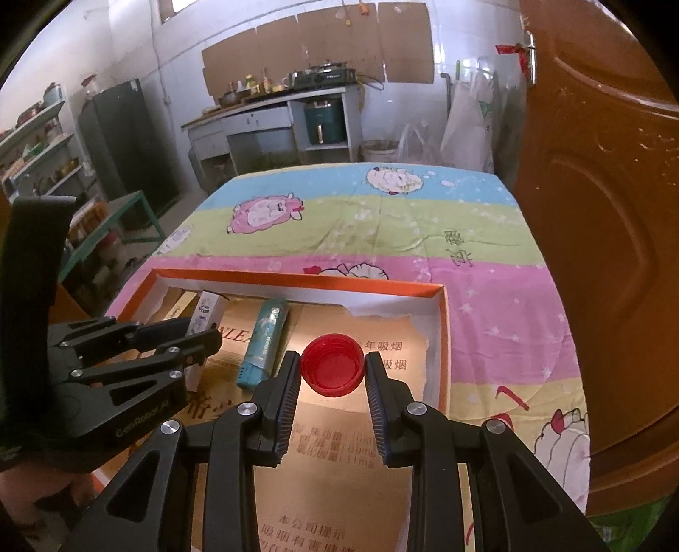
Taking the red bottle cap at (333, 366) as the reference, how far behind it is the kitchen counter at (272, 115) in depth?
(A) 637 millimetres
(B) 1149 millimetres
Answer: (B) 1149 millimetres
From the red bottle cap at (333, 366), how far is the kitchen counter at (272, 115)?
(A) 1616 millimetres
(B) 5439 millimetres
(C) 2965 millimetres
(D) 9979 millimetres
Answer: (A) 1616 millimetres
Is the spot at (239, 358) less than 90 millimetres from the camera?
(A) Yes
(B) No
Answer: (B) No
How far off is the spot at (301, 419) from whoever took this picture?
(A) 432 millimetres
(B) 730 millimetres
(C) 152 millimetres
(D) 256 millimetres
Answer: (C) 152 millimetres
